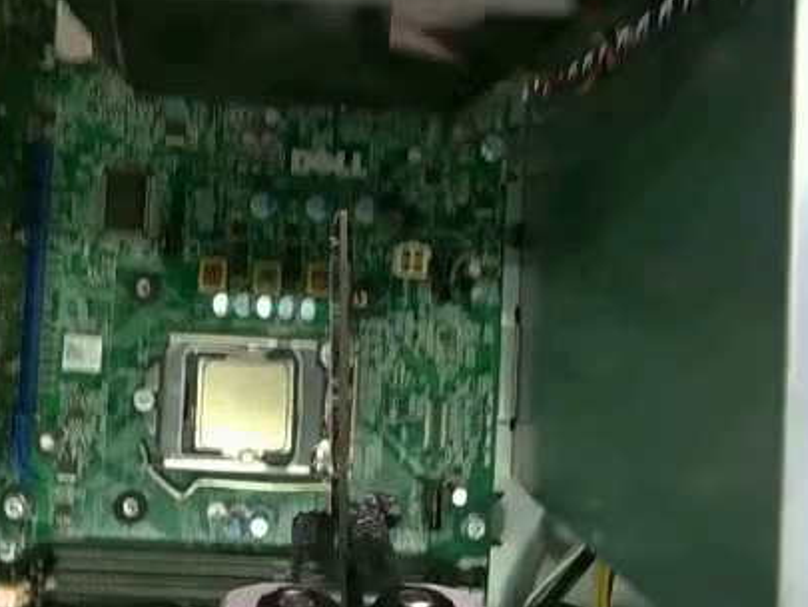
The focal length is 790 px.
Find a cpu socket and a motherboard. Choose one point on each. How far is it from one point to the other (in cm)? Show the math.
Cpu socket: pixel (242, 398), depth ≈ 26.9 cm
Motherboard: pixel (68, 282), depth ≈ 27.5 cm
Gap in the image plane ≈ 7.2 cm
Depth gap = 27.5 - 26.9 = 0.6 cm
Total distance = √(gap in the image plane² + depth gap²) = √(7.2² + 0.6²) = 7.2 cm
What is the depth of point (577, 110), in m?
0.242
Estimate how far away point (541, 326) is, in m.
0.266
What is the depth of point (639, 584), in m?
0.186
